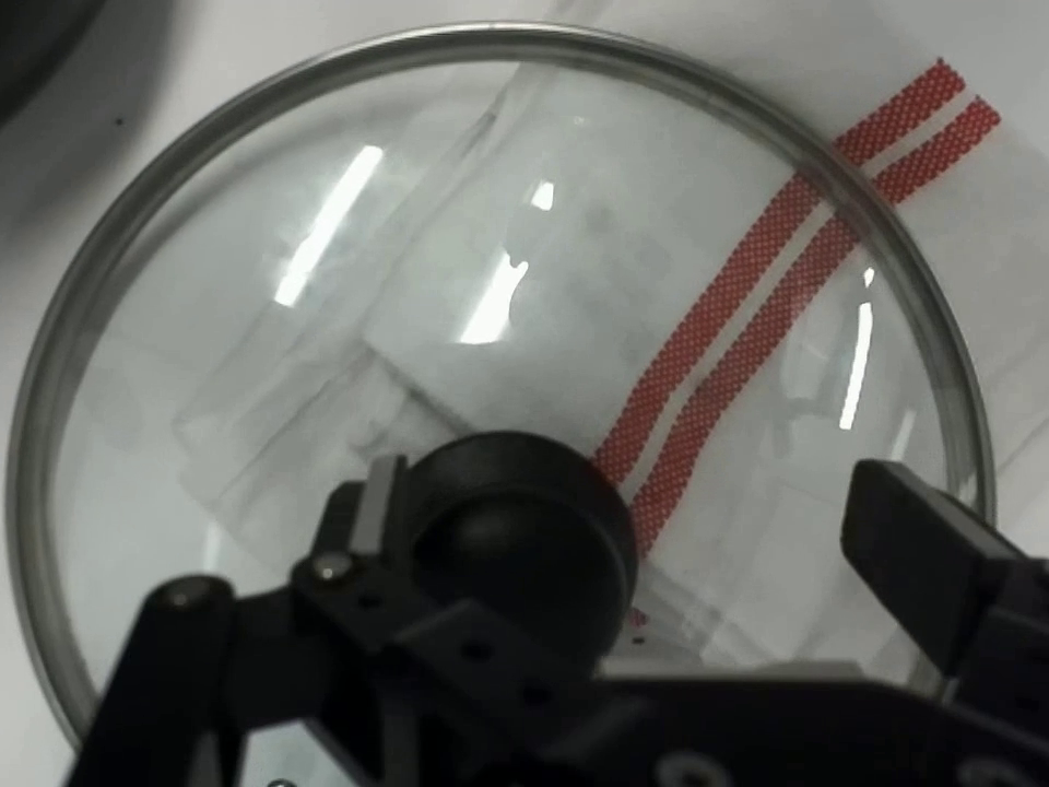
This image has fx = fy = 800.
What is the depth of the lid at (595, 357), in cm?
20.0
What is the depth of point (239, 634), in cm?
10.5
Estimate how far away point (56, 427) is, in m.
0.210
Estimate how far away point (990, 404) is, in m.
0.204
